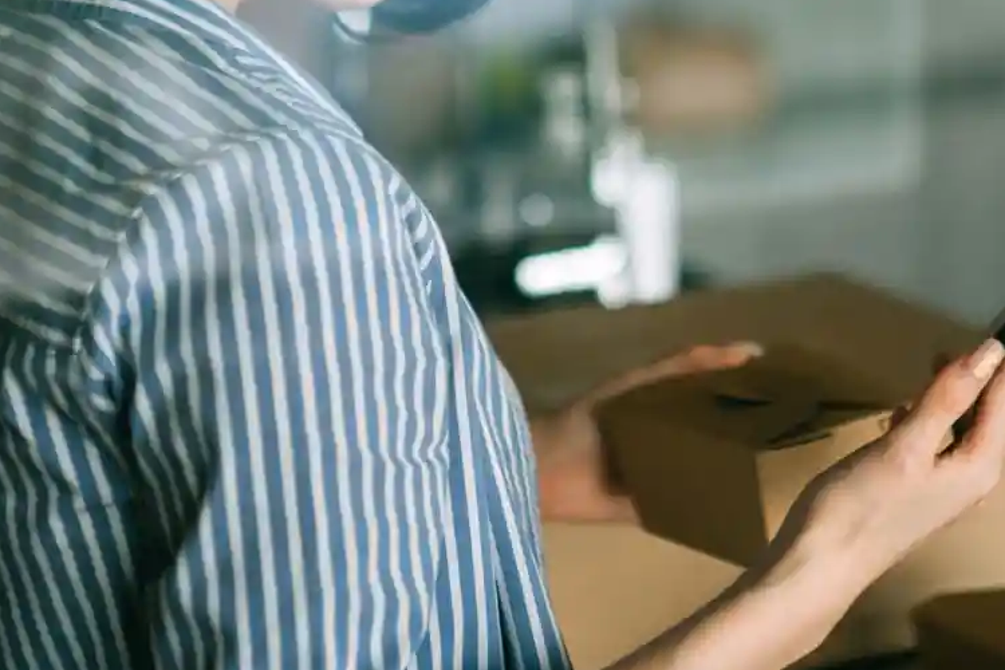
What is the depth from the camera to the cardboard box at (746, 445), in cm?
146.6
